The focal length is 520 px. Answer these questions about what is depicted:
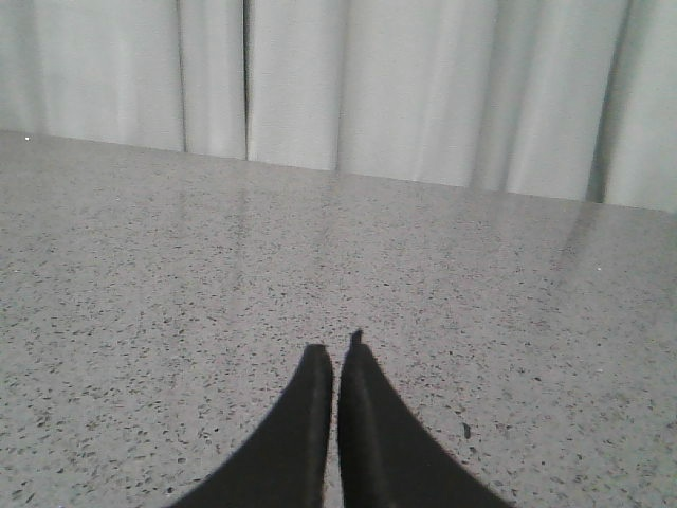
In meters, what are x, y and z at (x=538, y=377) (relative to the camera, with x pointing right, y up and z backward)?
(0.106, -0.076, -0.278)

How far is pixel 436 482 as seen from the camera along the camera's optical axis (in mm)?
66

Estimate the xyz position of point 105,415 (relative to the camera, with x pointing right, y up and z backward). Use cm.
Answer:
(-9.9, -7.7, -22.2)

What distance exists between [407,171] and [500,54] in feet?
0.531

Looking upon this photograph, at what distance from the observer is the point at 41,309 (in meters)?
0.290

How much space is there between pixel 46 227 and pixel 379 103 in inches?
14.53

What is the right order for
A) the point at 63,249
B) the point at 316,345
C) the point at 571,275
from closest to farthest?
the point at 316,345
the point at 63,249
the point at 571,275

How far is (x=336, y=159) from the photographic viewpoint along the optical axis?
0.626 m

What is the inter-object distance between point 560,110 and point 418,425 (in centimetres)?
56.8

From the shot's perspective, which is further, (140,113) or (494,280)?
(140,113)

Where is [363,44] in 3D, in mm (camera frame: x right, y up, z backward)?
(27, 211, -589)

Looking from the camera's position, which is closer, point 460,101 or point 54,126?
point 460,101

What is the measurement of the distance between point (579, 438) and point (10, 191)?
0.464 meters

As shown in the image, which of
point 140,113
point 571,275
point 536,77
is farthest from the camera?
point 140,113

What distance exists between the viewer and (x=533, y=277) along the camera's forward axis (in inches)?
15.56

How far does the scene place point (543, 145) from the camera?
0.589m

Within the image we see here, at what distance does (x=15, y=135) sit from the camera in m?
0.618

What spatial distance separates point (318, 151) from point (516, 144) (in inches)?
8.92

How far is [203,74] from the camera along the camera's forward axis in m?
0.589

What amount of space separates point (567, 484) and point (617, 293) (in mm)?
213

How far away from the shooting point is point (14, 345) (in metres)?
0.259

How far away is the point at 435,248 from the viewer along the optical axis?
0.429 m

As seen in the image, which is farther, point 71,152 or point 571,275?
point 71,152
